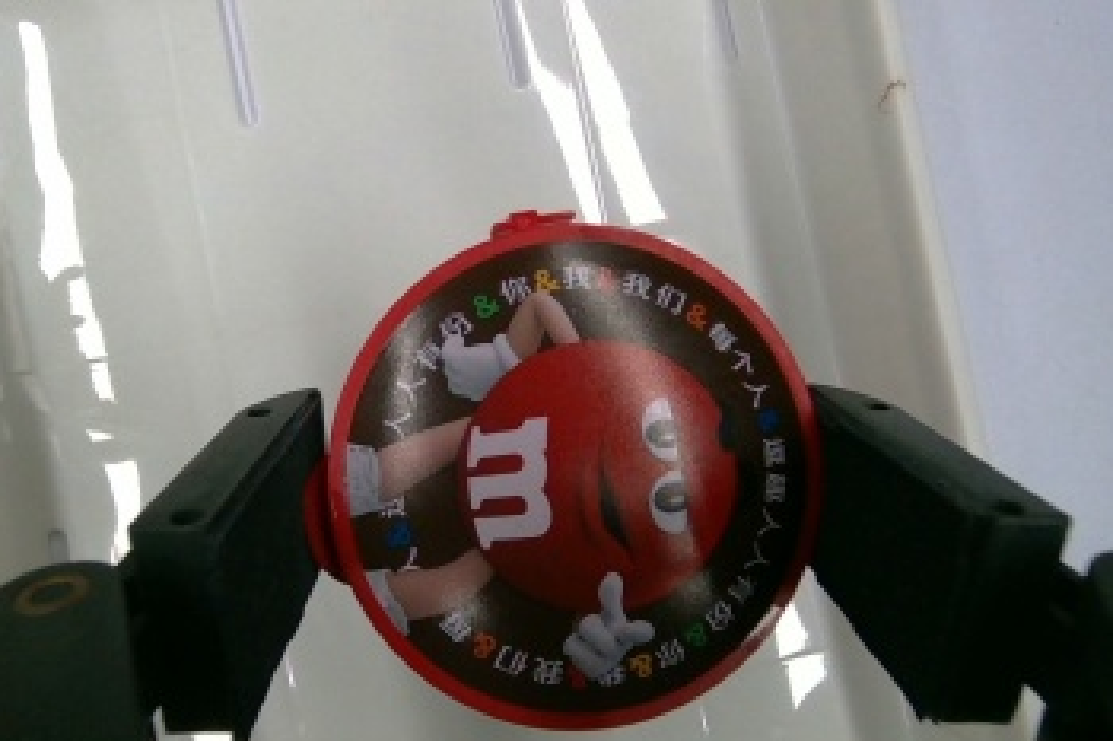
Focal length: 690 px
- Can the hand, opened 4 cm, get around the round candy tin?
- No
